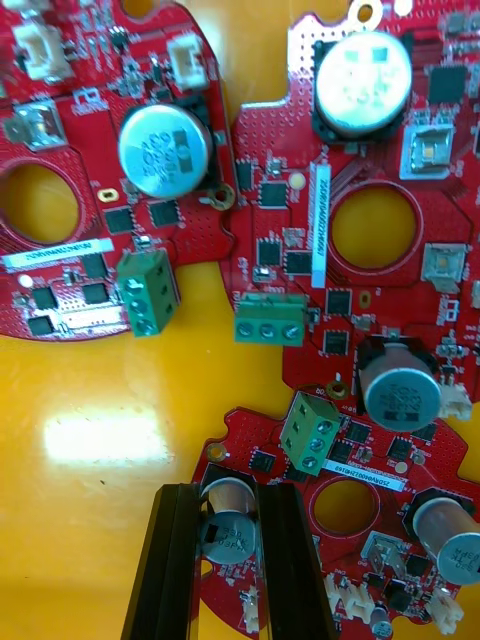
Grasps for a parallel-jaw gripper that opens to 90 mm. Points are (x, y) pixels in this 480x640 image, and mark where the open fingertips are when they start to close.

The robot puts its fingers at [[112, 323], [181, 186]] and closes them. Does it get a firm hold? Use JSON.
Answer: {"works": false, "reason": "blocked"}

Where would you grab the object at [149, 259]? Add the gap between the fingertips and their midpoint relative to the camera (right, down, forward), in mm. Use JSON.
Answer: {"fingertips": [[105, 299], [197, 271]], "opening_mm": 24, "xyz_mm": [-19, -6, 95]}

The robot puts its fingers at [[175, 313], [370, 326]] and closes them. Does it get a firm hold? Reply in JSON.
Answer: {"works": false, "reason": "blocked"}

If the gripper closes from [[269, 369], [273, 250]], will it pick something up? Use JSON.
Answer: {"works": true}

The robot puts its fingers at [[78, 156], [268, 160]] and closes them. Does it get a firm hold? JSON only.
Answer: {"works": true}

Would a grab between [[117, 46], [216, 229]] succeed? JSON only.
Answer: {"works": true}

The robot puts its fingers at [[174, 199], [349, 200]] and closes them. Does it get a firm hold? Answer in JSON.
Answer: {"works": false, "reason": "misses"}

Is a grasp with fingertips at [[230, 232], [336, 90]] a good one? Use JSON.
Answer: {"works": false, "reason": "finger_hits_object"}

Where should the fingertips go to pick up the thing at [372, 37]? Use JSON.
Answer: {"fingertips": [[336, 166], [353, 9]]}

